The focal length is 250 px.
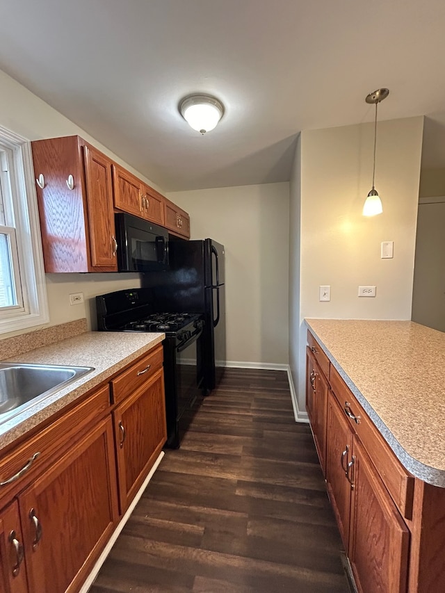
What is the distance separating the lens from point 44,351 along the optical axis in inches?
57.7

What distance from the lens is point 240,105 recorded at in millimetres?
1675

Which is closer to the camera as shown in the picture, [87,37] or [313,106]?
[87,37]

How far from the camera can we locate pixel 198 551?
1225mm

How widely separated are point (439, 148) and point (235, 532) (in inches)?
132

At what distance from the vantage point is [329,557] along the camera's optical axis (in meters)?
1.19

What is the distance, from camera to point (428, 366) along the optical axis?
1081 mm

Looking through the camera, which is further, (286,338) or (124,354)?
(286,338)

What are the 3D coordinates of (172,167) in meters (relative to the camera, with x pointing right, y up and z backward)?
(-0.52, 1.34, -2.63)

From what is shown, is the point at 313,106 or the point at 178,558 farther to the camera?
the point at 313,106

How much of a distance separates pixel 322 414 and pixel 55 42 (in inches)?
94.4

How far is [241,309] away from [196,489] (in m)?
2.14

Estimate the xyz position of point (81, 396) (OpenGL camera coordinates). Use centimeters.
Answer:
(-58, -41, -103)

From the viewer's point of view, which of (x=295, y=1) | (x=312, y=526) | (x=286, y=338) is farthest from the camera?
(x=286, y=338)

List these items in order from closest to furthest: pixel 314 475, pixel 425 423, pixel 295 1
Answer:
pixel 425 423, pixel 295 1, pixel 314 475

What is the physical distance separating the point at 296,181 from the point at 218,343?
2013 mm

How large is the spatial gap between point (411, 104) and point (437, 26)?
0.62 meters

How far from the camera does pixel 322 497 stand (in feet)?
4.91

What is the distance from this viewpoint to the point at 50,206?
155 centimetres

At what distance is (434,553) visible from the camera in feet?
1.97

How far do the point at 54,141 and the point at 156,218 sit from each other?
3.17 ft

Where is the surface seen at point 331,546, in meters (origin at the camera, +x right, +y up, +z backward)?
(0.53, -1.22, -1.23)

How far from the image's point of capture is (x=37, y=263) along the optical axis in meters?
1.57
